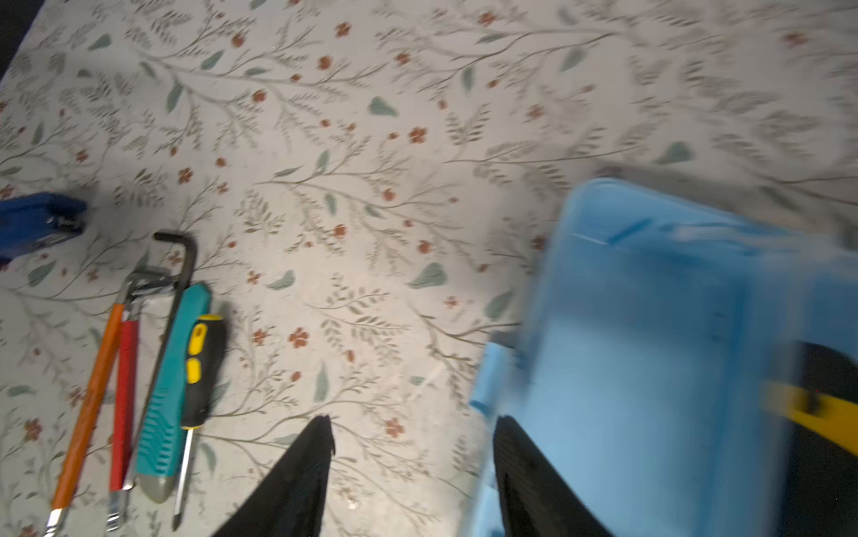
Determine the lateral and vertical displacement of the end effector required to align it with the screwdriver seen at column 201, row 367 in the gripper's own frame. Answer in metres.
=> left: 0.168; down: 0.092
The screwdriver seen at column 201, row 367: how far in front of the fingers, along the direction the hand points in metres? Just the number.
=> 0.120
